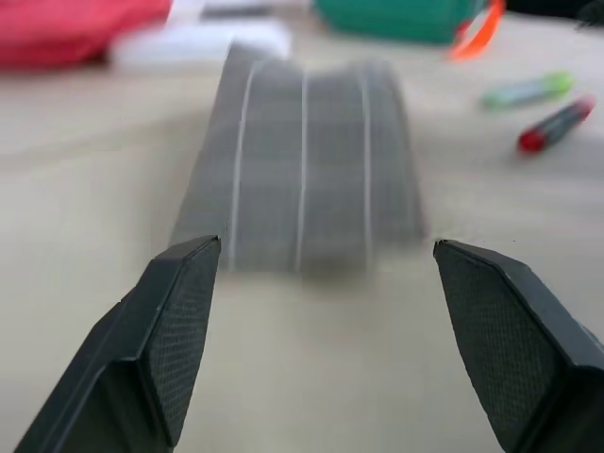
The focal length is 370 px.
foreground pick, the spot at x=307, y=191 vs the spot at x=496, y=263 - The spot at x=496, y=263
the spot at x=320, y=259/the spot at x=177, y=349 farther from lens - The spot at x=320, y=259
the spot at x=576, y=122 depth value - 303 millimetres
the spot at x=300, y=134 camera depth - 214 millimetres
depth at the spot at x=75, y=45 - 338 millimetres
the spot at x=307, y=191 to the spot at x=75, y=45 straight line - 293 millimetres
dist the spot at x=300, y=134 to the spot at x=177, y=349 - 166 millimetres
